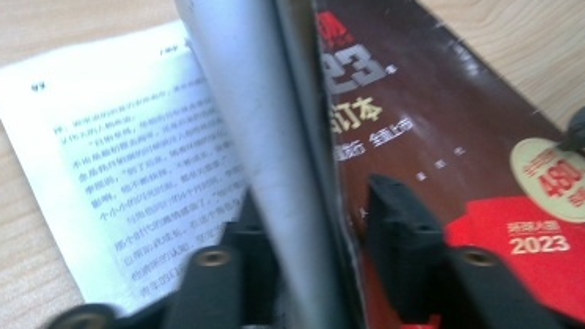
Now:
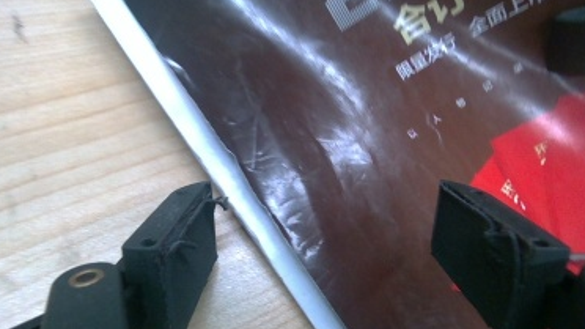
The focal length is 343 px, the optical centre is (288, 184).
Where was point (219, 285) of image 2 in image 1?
out of view
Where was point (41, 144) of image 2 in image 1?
out of view
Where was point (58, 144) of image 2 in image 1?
out of view
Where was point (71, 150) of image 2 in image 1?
out of view
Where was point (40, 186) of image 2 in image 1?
out of view
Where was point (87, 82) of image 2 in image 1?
out of view
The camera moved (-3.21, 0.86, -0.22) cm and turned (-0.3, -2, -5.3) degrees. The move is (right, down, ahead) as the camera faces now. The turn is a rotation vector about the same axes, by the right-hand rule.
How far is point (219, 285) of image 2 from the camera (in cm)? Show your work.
Match in image 1: out of view, so can't triangulate
Depth by eye ≈ 10.8 cm
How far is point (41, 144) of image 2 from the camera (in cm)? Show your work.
Match in image 1: out of view, so can't triangulate
Depth by eye ≈ 11.7 cm
